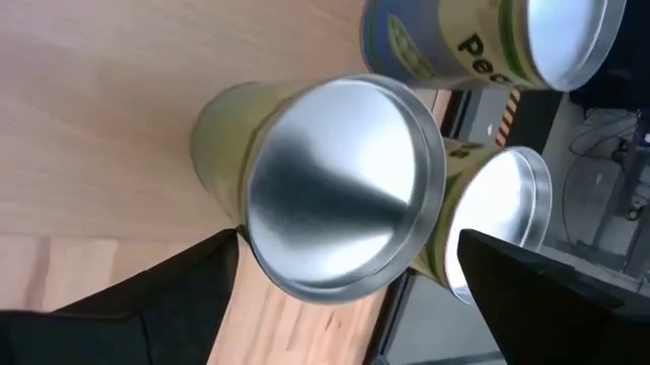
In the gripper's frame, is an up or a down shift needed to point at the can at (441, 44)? up
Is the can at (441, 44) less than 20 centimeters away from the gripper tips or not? yes
